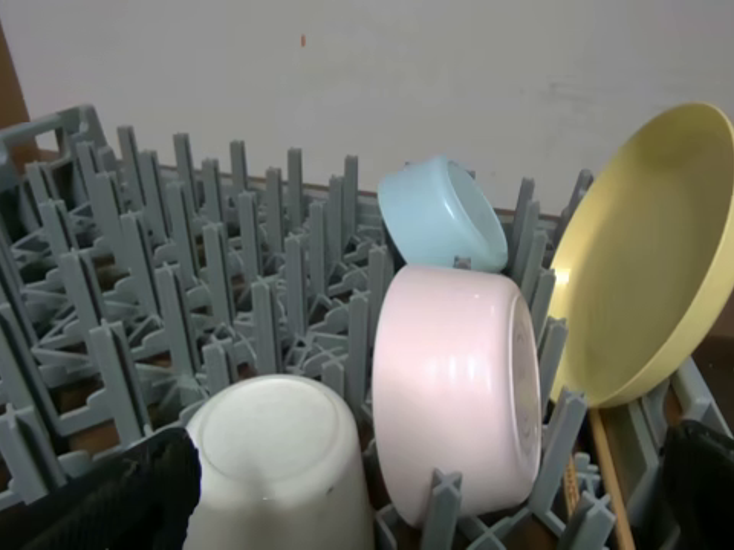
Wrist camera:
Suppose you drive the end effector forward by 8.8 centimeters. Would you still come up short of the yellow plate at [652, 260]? yes
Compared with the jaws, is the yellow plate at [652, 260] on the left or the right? right
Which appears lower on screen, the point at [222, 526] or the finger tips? the point at [222, 526]
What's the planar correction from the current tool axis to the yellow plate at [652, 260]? right: 13.3 centimeters / down: 4.7 centimeters
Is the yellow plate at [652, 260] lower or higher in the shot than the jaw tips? higher
